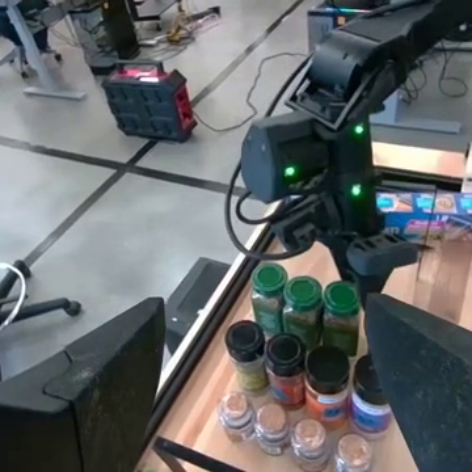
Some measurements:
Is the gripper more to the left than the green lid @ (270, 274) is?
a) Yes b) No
a) Yes
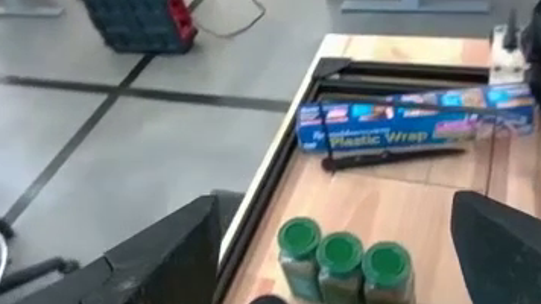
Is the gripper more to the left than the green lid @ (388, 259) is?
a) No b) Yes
b) Yes
